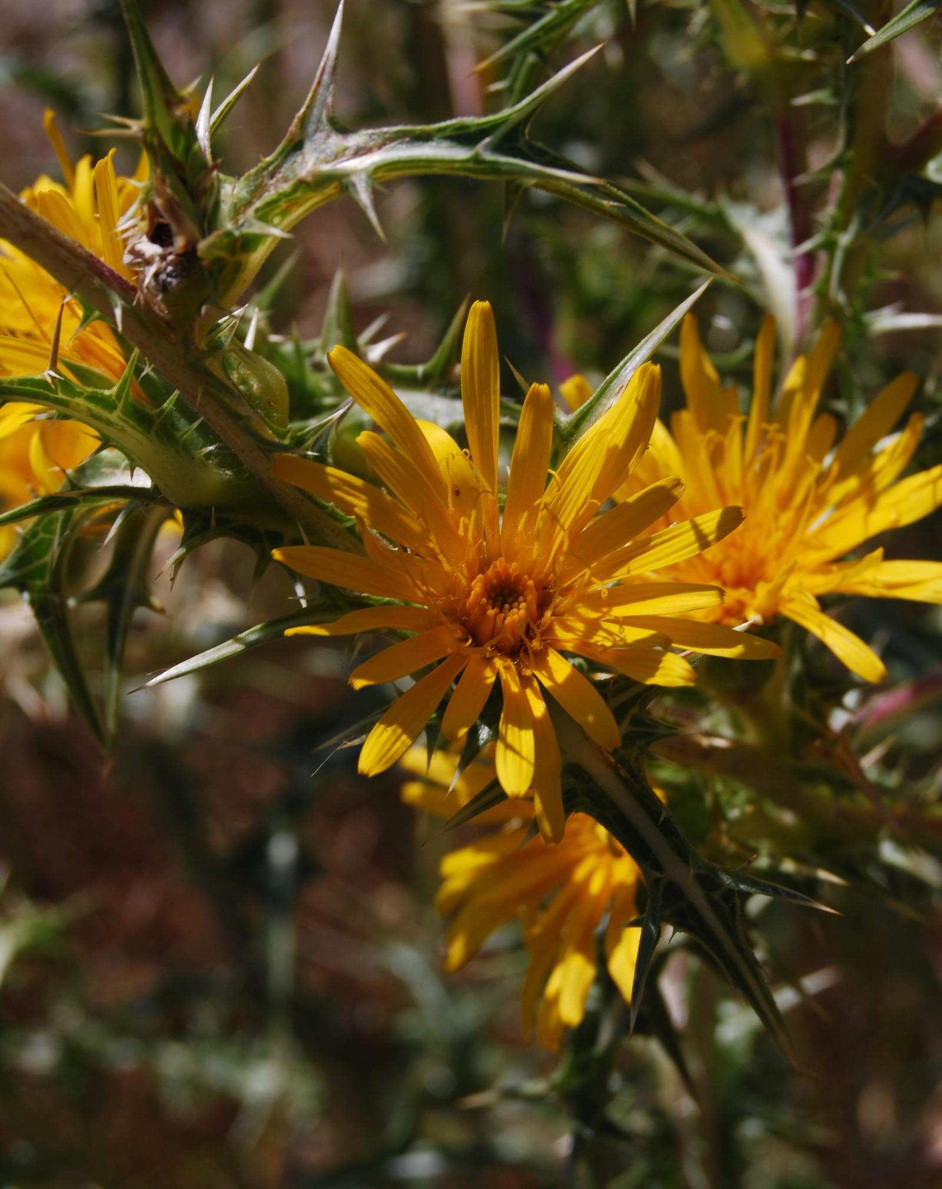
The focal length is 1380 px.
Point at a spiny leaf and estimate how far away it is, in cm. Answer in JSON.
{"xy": [403, 156], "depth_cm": 10.4}
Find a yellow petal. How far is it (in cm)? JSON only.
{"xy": [483, 408], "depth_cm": 11.2}
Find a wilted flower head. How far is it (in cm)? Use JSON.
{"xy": [533, 896], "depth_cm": 12.6}
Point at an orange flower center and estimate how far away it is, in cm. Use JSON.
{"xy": [502, 607], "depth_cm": 11.3}
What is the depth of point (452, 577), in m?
0.112
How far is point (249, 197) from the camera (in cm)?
10.4
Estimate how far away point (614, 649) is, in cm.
10.5
